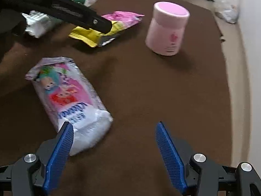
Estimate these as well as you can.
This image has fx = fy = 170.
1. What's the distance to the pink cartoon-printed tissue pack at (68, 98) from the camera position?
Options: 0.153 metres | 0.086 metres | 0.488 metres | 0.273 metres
0.153 metres
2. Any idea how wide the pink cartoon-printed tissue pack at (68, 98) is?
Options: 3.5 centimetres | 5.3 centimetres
5.3 centimetres
